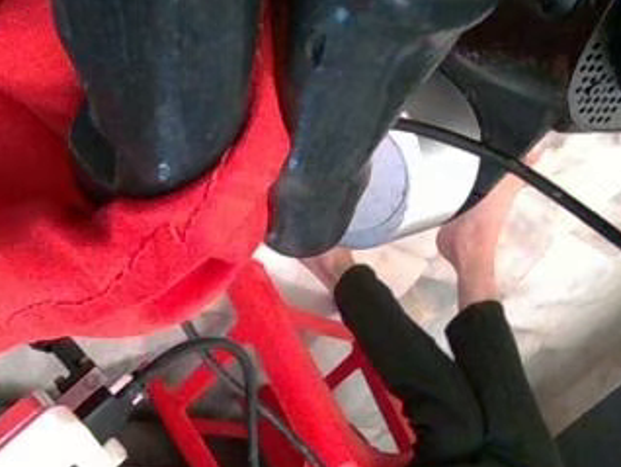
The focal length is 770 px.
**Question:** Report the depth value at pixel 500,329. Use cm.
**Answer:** 113.3 cm

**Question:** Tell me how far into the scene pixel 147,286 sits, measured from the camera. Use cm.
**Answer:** 8.6 cm

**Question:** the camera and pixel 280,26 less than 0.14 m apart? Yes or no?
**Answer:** yes

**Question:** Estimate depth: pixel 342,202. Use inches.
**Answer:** 3.2 in

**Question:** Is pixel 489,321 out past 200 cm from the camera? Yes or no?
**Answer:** no

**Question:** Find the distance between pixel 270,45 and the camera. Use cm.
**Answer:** 6.7 cm

